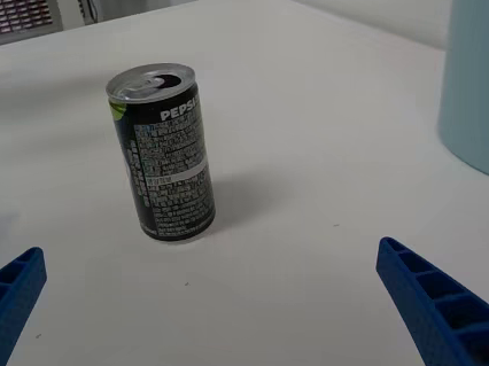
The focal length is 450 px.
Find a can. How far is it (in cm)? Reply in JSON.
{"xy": [163, 150], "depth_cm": 25.7}
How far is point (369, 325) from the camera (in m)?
0.221
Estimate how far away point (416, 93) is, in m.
0.431
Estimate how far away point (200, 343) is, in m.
0.224
